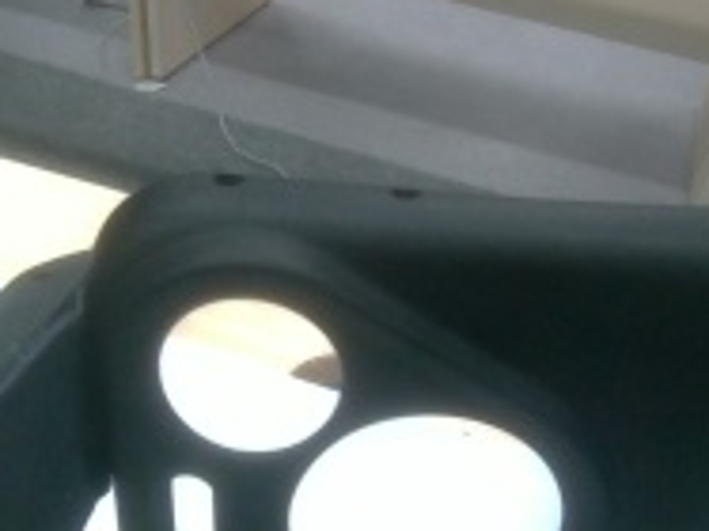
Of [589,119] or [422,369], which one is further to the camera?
[589,119]

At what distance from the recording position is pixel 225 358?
310mm

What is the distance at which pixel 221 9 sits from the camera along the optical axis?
75.73 inches

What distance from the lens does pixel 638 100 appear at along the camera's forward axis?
1.98 m

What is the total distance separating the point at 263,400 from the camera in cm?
29.3

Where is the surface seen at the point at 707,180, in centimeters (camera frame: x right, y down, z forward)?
(67.2, -16.3, 154.1)

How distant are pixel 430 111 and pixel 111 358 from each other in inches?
70.01

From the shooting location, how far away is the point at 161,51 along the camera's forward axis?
5.799 ft

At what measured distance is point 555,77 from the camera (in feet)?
6.57

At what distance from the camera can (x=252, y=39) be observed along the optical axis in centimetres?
199.4

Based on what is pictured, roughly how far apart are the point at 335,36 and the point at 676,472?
2.07 m

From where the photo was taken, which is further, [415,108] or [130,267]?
[415,108]

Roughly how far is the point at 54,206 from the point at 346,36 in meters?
1.76

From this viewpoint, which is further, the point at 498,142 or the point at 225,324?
the point at 498,142

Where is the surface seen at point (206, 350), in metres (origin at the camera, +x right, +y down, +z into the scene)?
(-0.055, 0.032, 0.314)

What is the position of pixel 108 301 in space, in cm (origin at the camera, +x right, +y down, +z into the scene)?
(-2.4, 0.3, 8.2)

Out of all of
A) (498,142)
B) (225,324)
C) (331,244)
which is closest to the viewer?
(331,244)

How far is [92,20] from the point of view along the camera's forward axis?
6.544 feet

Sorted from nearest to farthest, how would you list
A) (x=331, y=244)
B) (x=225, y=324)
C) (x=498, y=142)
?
(x=331, y=244) < (x=225, y=324) < (x=498, y=142)

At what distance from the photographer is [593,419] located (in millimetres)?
84

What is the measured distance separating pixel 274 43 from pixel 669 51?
957 mm

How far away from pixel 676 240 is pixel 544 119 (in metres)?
1.84
